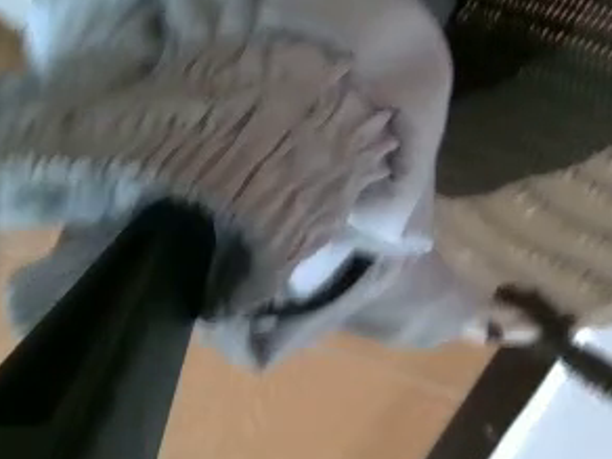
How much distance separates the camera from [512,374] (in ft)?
2.820

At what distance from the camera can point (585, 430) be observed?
0.764 meters

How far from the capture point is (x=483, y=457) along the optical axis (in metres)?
0.863

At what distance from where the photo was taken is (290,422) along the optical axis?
32.95 inches
